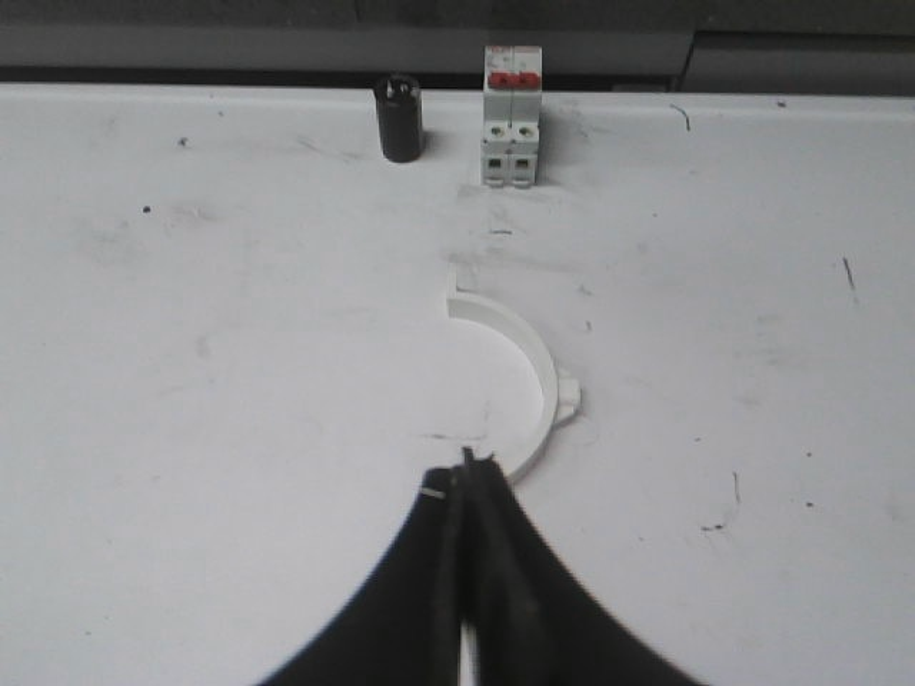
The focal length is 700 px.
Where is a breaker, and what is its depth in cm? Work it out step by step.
Pixel: (512, 85)
Edge pixels: (508, 184), (514, 45)
Span in the image = sqrt((514 - 508)^2 + (184 - 45)^2) = 139 px
Actual span ≈ 8.5 cm
Distance from the camera = focal length * actual span / span in the image = 700 * 8.5 / 139 = 42.8 cm
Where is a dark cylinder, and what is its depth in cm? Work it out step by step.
Pixel: (398, 106)
Edge pixels: (395, 74), (404, 162)
Span in the image = sqrt((404 - 395)^2 + (162 - 74)^2) = 88 px
Actual span ≈ 5.7 cm
Distance from the camera = focal length * actual span / span in the image = 700 * 5.7 / 88 = 45.3 cm
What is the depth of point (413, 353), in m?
0.406
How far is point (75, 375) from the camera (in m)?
0.400
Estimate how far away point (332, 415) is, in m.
0.385
